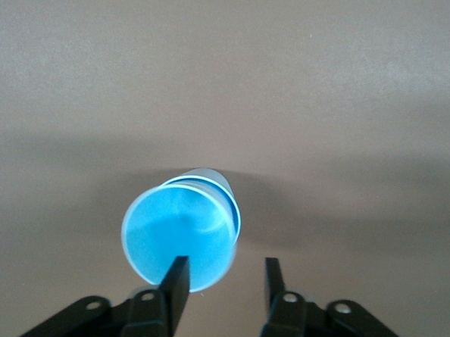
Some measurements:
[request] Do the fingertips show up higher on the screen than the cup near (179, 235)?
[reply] no
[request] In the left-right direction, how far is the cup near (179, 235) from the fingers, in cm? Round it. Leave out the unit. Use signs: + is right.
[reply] -5
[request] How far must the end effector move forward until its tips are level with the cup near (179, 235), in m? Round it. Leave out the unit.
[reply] 0.11
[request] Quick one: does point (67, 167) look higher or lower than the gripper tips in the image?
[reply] higher
